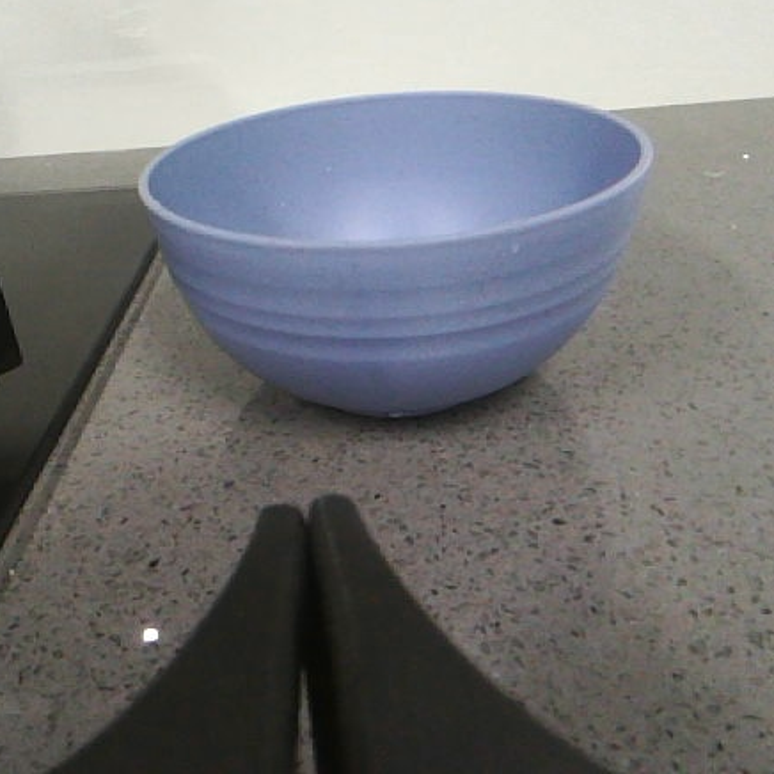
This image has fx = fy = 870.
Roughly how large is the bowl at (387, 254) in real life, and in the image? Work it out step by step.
Physical size ≈ 12.2 cm
Edge pixels: (162, 253), (622, 253)
Size in the image = 622 - 162 = 460 px
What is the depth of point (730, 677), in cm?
17.4
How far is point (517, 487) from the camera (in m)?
0.232
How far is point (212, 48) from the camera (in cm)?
55.9
